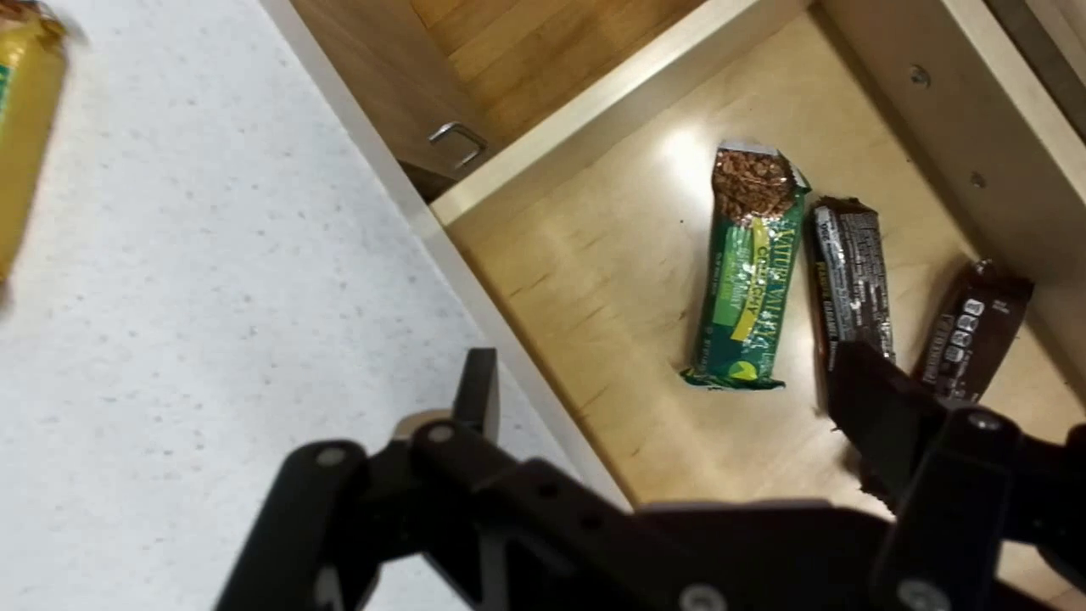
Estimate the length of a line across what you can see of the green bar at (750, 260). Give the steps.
Physical size ≈ 13.1 cm
Opposite edges: (730, 388), (768, 148)
Size in the image = √((768 - 730)² + (388 - 148)²) = 243 px
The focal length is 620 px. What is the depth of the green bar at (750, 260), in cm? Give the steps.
Depth = focal length × physical size / size in the image = 620 × 13.1 / 243 = 33.4 cm
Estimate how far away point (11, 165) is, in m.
0.229
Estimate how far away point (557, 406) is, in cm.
24.7
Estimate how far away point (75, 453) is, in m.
0.251
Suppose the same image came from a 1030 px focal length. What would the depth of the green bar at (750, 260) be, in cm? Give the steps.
Depth = focal length × physical size / size in the image = 1030 × 13.1 / 243 = 55.5 cm
